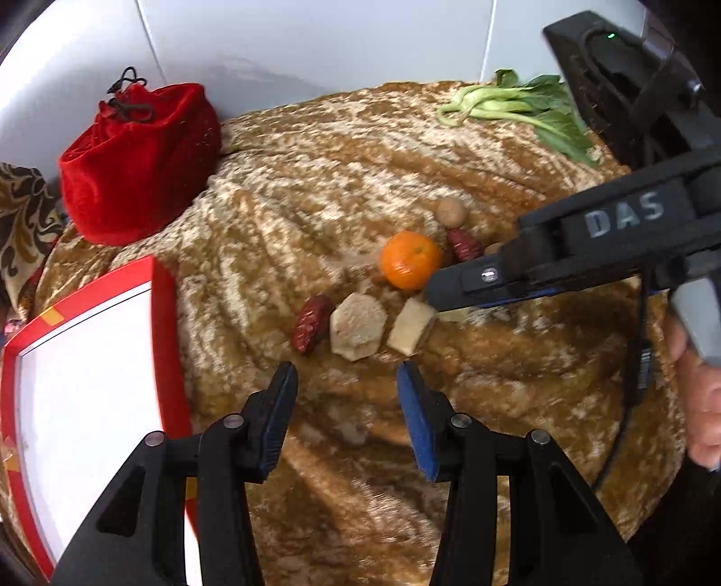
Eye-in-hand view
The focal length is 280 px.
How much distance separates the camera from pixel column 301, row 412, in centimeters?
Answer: 12.5 centimeters
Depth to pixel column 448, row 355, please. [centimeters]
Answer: 14.3 centimeters
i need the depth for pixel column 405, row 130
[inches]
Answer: 8.7 inches
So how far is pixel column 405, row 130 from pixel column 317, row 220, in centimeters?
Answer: 13.5 centimeters
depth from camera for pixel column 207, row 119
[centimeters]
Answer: 17.7 centimeters
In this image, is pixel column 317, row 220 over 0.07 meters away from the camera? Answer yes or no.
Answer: yes
